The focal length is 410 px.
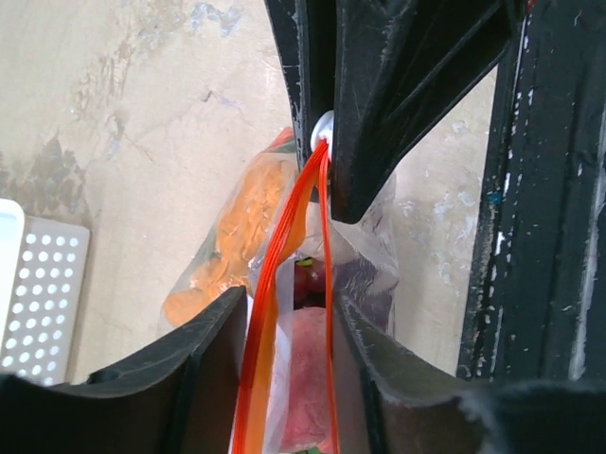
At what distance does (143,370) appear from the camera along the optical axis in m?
0.07

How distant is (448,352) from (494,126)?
0.591ft

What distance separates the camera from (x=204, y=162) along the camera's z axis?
38.8cm

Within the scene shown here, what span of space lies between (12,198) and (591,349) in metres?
0.56

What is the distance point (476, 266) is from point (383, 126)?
9.14 inches

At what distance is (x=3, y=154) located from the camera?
18.22 inches

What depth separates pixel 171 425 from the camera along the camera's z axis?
6.6 cm

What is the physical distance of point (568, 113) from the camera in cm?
29.9

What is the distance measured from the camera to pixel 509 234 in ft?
1.00

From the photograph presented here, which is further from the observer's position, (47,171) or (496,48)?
(47,171)

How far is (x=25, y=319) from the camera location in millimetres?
349

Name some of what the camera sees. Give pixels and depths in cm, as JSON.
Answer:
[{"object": "orange carrot", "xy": [247, 222], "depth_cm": 23.9}, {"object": "white slider", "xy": [323, 126], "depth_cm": 12.6}, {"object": "pink peach", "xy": [304, 378], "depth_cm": 17.2}, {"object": "zipper", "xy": [280, 246], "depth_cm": 12.5}]

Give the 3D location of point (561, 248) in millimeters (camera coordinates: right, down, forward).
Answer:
(188, 15, 292)

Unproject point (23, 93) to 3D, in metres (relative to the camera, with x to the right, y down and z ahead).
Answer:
(-0.318, -0.152, 0.464)

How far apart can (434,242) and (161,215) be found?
0.25 metres

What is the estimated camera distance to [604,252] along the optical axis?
282 mm

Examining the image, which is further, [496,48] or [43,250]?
[43,250]
